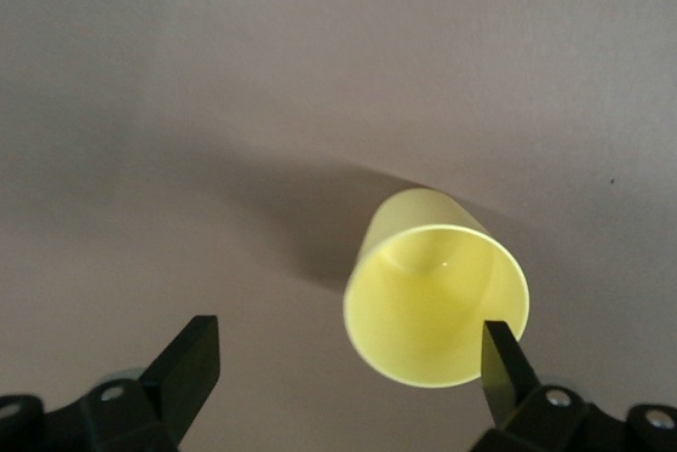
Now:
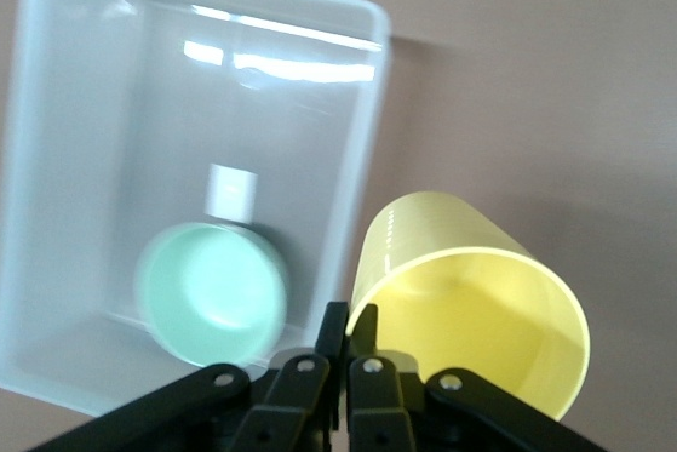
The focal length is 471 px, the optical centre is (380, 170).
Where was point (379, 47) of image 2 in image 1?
out of view
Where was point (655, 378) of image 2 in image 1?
[303, 203]
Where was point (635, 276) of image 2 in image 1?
[284, 45]
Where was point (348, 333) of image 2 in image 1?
on the gripper
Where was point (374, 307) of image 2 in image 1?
moved
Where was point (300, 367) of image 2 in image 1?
on the gripper
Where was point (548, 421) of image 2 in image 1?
on the gripper
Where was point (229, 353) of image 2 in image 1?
out of view
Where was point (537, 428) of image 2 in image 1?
on the gripper
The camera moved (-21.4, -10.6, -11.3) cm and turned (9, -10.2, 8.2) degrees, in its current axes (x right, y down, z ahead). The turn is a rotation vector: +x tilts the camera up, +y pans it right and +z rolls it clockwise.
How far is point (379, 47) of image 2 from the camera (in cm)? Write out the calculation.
In image 1: out of view, so can't triangulate
Depth by eye ≈ 28.4 cm
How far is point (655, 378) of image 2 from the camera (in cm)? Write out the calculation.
In image 1: (303, 203)
Lens distortion: small
Corrected for the turn = (303, 203) rotated by (-9, 10.2, -8.2) degrees = (397, 283)
Disparity in x = 397 − 655 = -258 px
Pixels from centre = 397 − 380 = 17 px
Depth = (focal length × move right − pixels from centre × move ahead) / disparity = (471 × (-21.4) − 17 × (-11.3)) / (-258) = (-10079.4 − (-192.1)) / (-258) = -9887.3 / (-258) = 38.3 cm
